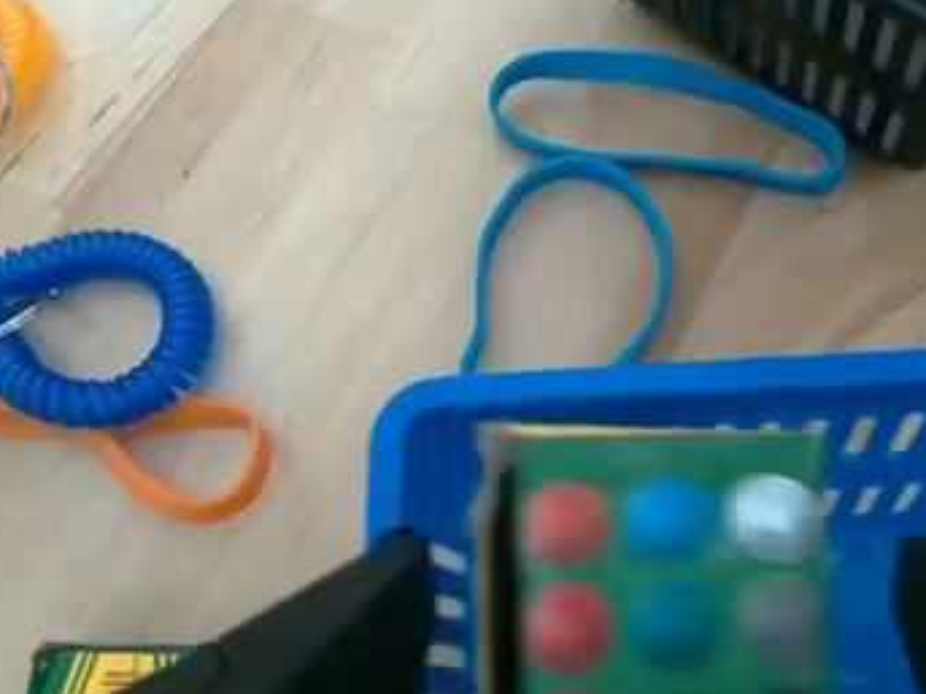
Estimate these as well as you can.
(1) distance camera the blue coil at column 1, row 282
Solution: 0.183 m
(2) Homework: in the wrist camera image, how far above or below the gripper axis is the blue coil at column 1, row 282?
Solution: up 0.022 m
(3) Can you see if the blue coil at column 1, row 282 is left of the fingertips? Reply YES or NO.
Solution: YES
